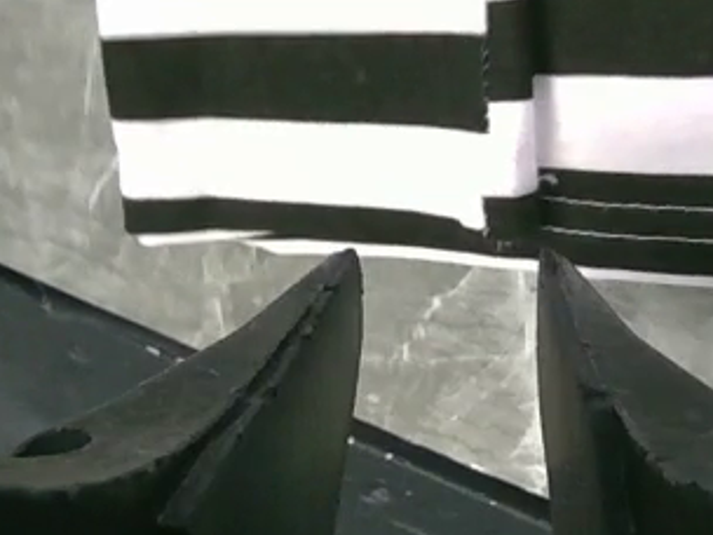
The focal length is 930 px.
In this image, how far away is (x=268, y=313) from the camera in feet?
0.396

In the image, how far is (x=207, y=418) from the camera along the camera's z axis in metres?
0.087

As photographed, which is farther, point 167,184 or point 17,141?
point 17,141

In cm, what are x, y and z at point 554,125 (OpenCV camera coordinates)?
(3.9, -2.8, 17.9)

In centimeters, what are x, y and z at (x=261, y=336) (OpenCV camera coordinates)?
(-1.1, 0.8, 11.0)

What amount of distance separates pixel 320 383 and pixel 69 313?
0.601 ft

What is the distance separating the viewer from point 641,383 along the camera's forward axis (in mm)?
90

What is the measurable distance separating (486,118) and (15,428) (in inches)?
8.03

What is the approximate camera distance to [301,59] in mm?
203

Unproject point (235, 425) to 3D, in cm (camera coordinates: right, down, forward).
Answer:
(-1.0, 1.4, 8.6)

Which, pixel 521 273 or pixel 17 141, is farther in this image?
pixel 17 141

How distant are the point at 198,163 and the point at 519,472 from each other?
4.12 inches

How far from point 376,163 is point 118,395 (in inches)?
4.87

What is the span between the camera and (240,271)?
24.2 centimetres

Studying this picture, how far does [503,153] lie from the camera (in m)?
0.180

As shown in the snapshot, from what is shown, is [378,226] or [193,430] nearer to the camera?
[193,430]

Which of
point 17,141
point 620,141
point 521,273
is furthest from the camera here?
point 17,141

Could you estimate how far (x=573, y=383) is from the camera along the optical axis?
94mm

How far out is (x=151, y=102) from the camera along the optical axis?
224 millimetres

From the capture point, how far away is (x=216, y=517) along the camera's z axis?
7.8cm

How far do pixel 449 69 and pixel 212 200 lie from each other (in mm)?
70

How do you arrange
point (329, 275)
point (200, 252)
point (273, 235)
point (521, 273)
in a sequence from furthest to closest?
point (200, 252) > point (273, 235) > point (521, 273) > point (329, 275)

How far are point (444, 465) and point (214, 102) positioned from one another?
10.2cm
